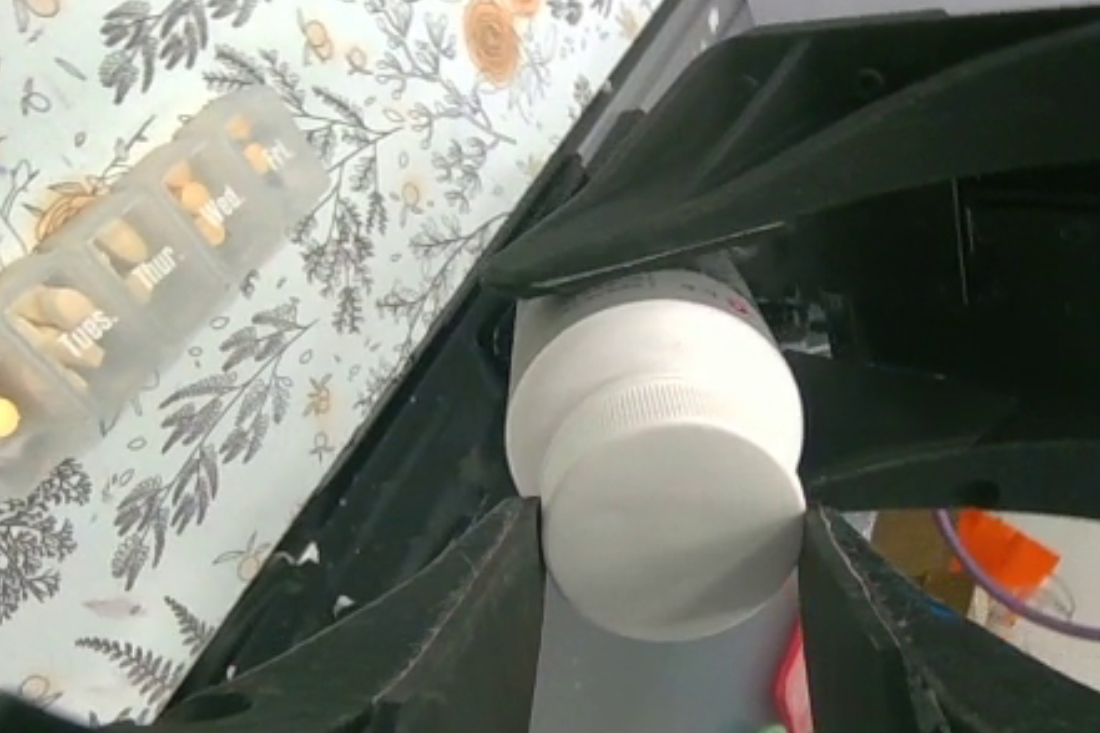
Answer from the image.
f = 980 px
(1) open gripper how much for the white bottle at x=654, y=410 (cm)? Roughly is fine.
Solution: approximately 5cm
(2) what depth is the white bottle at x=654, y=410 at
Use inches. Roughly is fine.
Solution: approximately 5in
